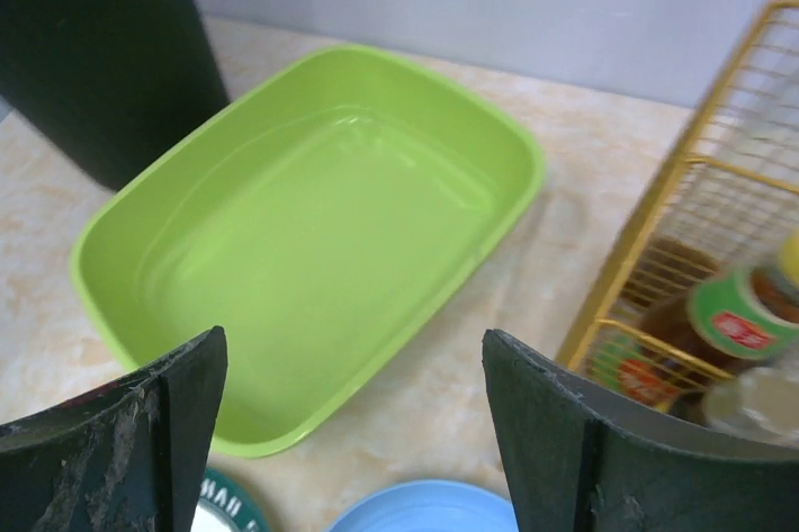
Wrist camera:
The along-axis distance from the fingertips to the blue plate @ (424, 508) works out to 1.3 centimetres.
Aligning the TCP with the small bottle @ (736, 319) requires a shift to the right.
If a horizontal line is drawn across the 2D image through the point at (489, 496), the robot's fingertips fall above it.
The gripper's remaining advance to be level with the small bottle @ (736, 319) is 3.8 centimetres.
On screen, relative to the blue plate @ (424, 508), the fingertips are higher.
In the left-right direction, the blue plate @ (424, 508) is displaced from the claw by 4.4 centimetres right.
